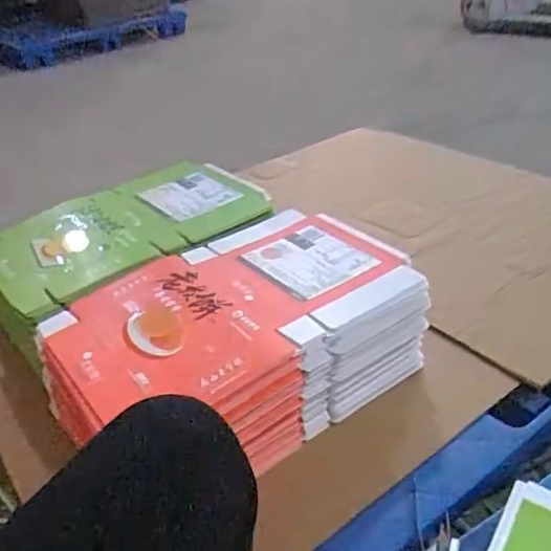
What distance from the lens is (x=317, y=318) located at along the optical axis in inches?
28.45

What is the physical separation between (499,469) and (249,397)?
1.016 feet

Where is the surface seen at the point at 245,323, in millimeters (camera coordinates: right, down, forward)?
(-37, 59, 719)

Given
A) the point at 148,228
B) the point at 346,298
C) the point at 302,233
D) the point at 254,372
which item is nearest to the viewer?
the point at 254,372

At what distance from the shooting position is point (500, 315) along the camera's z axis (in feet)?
3.552

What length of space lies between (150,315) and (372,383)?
307 mm

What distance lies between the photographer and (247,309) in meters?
0.756

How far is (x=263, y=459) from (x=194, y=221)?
0.442 meters

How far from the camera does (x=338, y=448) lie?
29.24 inches

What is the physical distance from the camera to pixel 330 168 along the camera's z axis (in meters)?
1.532

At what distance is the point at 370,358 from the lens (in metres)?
0.746

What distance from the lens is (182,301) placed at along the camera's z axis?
77.5 centimetres

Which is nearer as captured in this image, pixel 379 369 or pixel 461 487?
pixel 461 487

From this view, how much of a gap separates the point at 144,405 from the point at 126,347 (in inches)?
10.44

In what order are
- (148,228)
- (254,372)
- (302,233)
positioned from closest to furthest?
1. (254,372)
2. (302,233)
3. (148,228)

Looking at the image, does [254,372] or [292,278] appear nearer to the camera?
[254,372]

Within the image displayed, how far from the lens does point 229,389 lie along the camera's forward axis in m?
0.645

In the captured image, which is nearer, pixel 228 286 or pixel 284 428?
pixel 284 428

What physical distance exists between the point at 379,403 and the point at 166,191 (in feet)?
1.814

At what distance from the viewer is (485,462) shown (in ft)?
2.279

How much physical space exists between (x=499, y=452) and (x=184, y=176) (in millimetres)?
756

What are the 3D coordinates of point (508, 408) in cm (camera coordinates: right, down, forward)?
(30.1, 17.1, 75.7)

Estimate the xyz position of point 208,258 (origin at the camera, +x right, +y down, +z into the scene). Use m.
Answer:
(-0.100, -0.026, 0.876)
